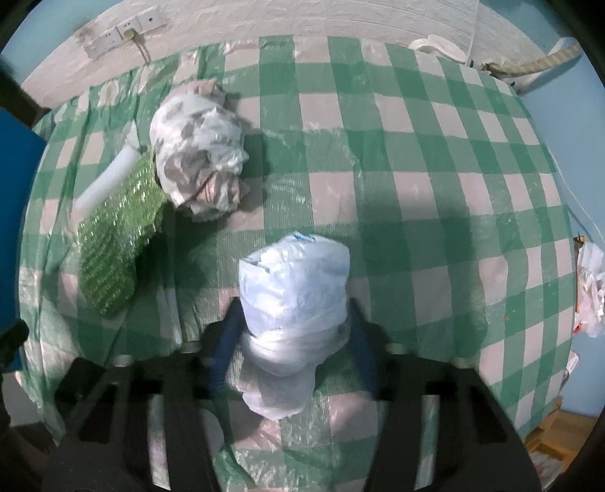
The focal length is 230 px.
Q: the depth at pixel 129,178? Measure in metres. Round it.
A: Its depth is about 0.12 metres.
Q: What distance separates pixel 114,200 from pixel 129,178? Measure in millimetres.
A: Around 22 millimetres, point to point.
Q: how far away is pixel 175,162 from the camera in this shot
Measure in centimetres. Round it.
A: That's 10 centimetres.
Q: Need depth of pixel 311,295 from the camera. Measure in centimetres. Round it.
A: About 9 centimetres.
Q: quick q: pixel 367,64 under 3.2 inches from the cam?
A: no
